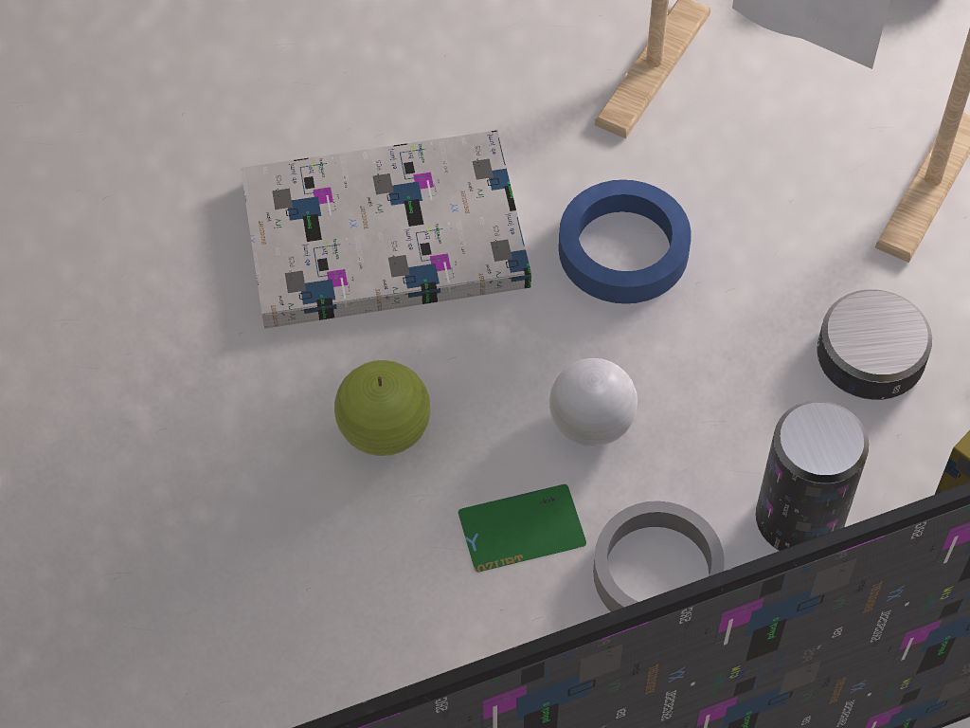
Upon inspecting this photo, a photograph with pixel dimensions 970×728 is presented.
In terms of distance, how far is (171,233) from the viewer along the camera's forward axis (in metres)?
1.601

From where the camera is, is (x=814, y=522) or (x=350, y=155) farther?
(x=350, y=155)

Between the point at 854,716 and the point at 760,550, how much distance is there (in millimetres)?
264

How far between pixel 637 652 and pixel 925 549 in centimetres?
16.1

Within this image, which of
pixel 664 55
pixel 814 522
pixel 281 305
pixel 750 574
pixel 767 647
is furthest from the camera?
pixel 664 55

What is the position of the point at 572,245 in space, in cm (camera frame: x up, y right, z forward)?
(9.4, 7.0, 156.3)

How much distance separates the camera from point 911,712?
1.233 meters

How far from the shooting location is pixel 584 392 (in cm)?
144.3

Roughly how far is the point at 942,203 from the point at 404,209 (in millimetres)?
442

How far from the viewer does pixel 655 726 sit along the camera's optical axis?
3.511 feet

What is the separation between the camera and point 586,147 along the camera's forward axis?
1.646 metres

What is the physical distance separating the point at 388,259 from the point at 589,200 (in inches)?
6.73

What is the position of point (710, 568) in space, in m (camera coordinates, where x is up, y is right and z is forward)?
(-0.148, 0.164, 1.417)

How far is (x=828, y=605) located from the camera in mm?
1016

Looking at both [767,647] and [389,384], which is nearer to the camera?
[767,647]

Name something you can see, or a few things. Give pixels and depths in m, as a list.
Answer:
- ball [593,402]: 1.441 m
- book [384,228]: 1.577 m

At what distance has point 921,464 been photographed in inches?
58.36

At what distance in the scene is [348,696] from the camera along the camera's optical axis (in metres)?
1.386
